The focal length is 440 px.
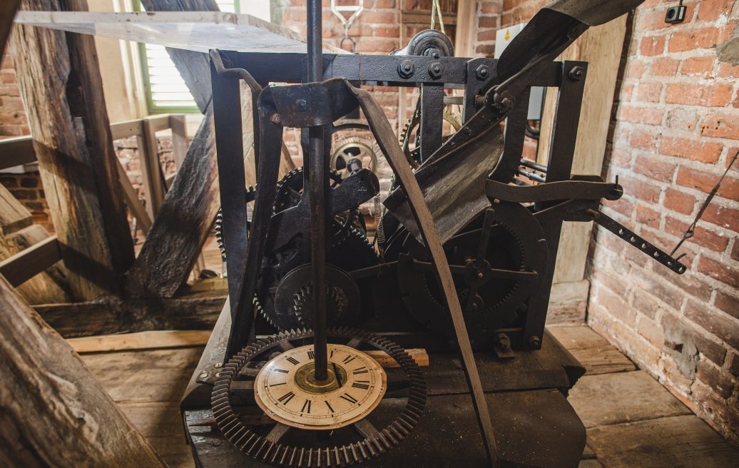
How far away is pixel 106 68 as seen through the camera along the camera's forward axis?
13.9 ft

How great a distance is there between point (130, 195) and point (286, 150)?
1.07 meters

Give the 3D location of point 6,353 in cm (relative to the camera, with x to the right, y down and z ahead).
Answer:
(-43, 14, 52)

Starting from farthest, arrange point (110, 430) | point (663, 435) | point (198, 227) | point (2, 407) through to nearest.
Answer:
1. point (198, 227)
2. point (663, 435)
3. point (110, 430)
4. point (2, 407)

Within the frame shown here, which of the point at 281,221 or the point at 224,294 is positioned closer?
the point at 281,221

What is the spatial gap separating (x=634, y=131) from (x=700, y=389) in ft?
3.61

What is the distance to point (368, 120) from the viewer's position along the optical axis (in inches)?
32.8

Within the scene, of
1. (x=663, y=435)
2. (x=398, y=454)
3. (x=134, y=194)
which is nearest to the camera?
(x=398, y=454)

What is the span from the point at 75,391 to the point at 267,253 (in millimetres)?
743

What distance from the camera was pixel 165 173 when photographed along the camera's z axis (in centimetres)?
491

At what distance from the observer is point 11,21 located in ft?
1.31

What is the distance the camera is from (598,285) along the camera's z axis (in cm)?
230

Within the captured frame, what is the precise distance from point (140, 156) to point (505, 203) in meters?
2.56

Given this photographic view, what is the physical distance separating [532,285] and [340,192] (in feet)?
2.12

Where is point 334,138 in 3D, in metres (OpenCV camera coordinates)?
(-0.30, -0.81, 3.72)

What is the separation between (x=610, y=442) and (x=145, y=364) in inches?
77.9

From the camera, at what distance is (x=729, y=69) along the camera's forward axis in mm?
1524

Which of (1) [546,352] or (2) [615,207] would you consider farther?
(2) [615,207]

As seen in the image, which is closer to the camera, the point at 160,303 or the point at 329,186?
the point at 329,186

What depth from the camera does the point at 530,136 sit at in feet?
8.62

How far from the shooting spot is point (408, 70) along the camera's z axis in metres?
1.17

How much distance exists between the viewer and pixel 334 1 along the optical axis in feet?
10.8

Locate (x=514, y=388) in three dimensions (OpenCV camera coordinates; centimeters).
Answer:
(42, 45, 129)
